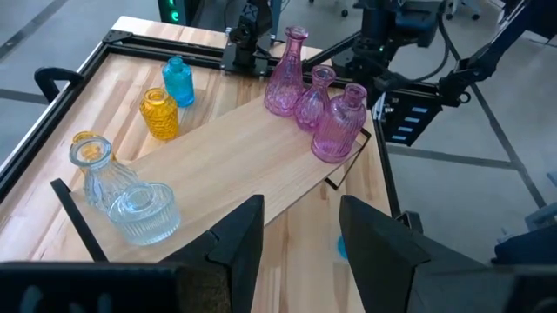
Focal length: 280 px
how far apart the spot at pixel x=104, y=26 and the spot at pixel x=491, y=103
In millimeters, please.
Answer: 3260 mm
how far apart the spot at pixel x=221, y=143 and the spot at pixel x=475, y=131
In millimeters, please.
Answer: 2315 mm
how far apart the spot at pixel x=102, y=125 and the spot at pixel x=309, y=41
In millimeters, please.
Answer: 2116 mm
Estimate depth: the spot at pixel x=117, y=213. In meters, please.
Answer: Looks like 0.290 m.
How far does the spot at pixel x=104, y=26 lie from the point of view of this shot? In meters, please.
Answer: About 2.208 m from the camera.
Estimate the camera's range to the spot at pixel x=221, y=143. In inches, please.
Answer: That's 17.8 in.
